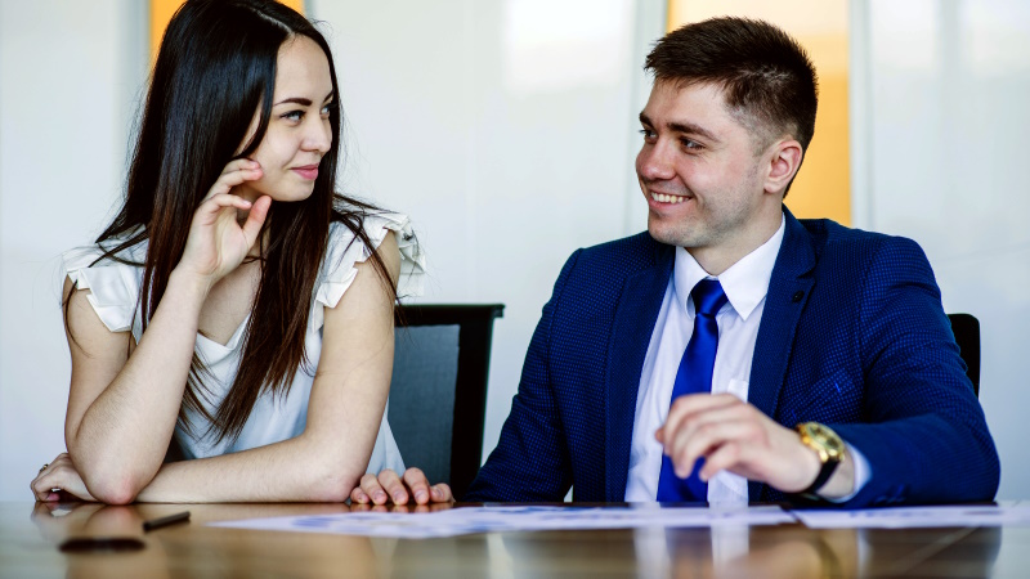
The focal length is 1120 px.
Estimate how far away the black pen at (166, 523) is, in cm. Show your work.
Edge pixels: (142, 527), (190, 515)
Real span across the view ≈ 5.6 cm
Apparent span = sqrt((190 - 142)^2 + (527 - 515)^2) = 49 px
Distance from the camera = focal length * real span / apparent span = 1120 * 5.6 / 49 = 128.0 cm
